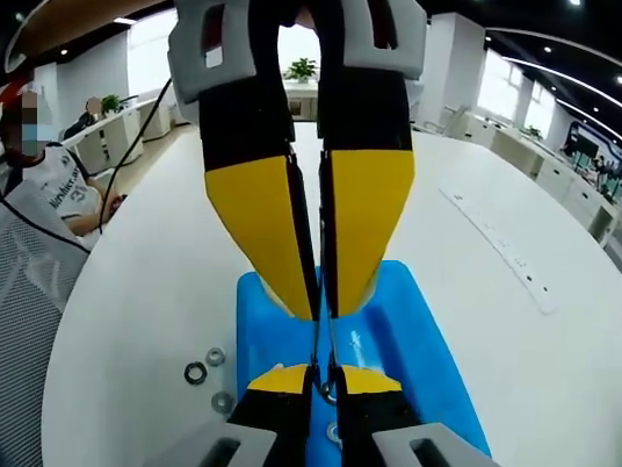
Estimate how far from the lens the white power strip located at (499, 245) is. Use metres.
0.285 m or so.

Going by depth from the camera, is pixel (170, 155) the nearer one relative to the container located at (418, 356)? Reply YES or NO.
NO.

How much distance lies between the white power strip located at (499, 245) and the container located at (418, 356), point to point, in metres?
0.263 m

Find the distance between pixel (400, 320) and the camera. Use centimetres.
Approximately 16.4 cm.

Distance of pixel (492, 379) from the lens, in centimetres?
Estimated at 14.0 cm.

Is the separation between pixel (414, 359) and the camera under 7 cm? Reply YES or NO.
NO.

